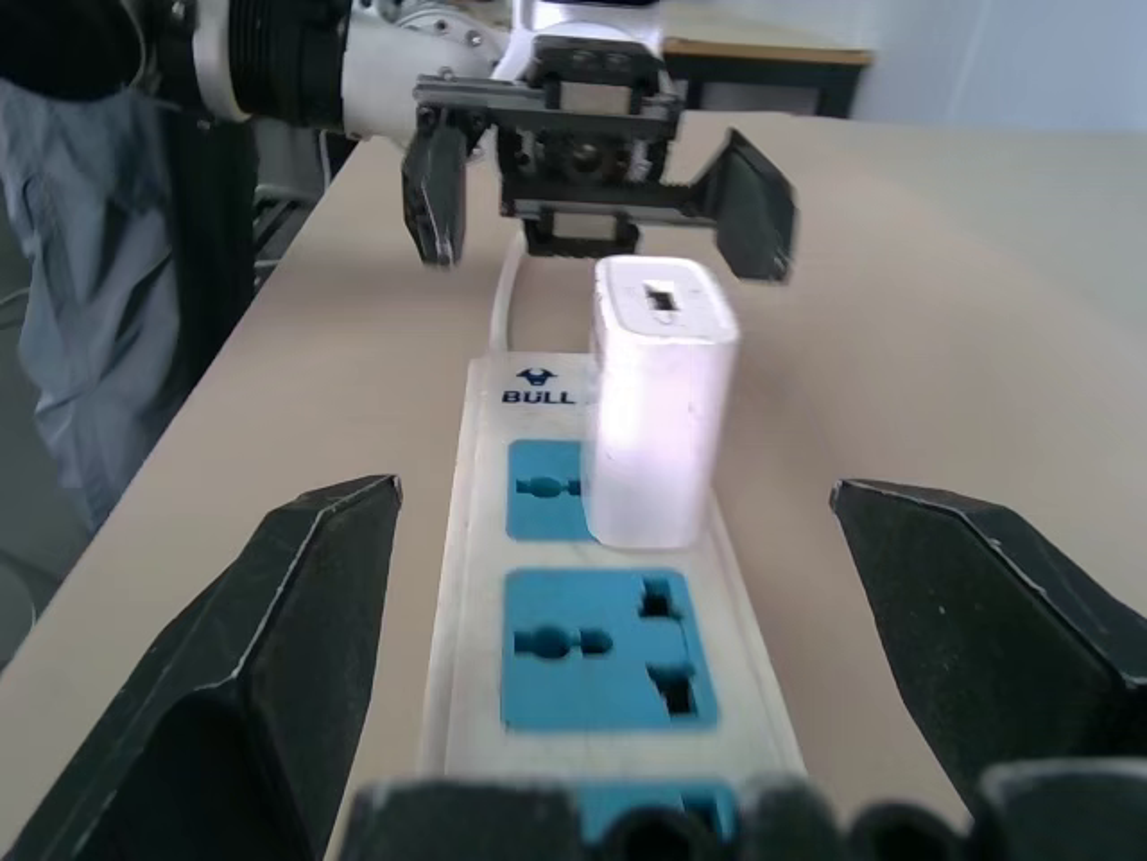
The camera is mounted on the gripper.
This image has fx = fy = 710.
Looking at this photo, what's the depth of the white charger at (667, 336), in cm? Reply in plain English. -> Looking through the camera, the white charger at (667, 336) is about 12.2 cm away.
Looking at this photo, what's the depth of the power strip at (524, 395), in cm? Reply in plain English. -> Looking through the camera, the power strip at (524, 395) is about 18.9 cm away.
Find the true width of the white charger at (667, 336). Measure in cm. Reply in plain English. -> A gripper closing on the white charger at (667, 336) needs an opening of about 2.5 cm.
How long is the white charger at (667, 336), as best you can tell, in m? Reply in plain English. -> The overall length of the white charger at (667, 336) works out to 0.060 m.
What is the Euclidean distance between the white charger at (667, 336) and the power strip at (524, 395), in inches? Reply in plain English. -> Measured point to point, the white charger at (667, 336) and the power strip at (524, 395) are 2.9 in apart.
